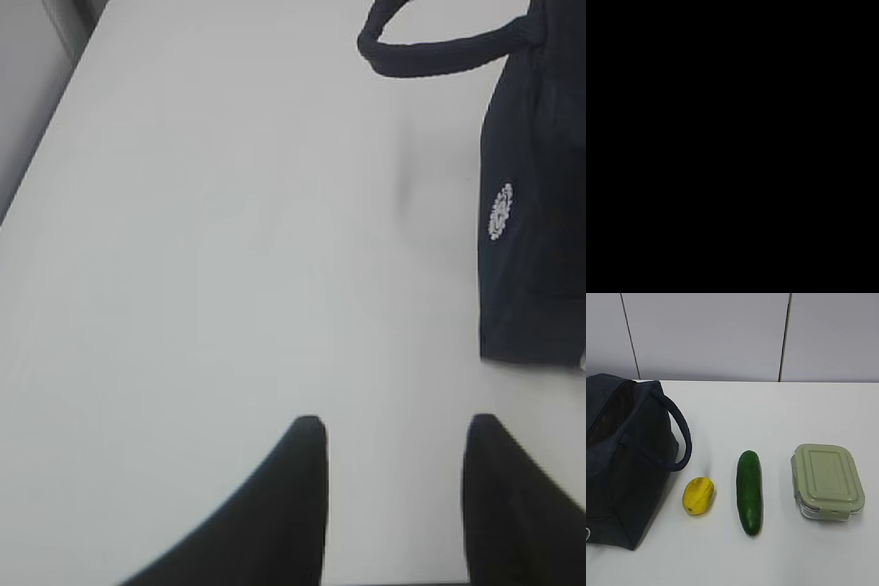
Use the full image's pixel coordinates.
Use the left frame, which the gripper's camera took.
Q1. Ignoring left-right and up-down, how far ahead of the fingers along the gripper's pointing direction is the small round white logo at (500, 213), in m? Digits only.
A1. 0.291

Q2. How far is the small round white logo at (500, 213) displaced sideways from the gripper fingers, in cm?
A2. 6.9 to the right

